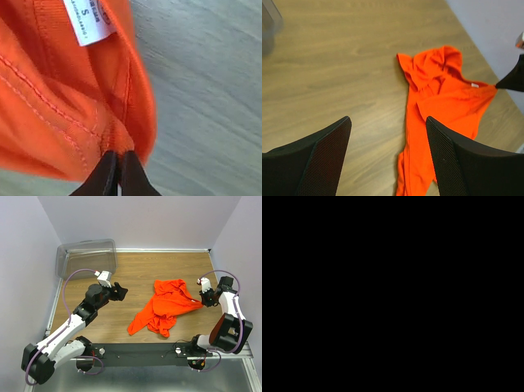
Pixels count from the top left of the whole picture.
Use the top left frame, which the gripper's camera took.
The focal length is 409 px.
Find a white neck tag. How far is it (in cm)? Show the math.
Pixel: (85, 14)
Opposite edges: (70, 19), (99, 4)
Size in pixels = √((99 − 70)² + (19 − 4)²) = 33 px
Actual size ≈ 1.4 cm
Distance = focal length × actual size ÷ size in pixels = 409 × 1.4 ÷ 33 = 17.4 cm
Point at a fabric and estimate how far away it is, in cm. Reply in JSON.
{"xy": [8, 11], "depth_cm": 18.0}
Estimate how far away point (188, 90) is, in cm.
21.0
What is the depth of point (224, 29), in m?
0.200
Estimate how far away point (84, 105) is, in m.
0.175
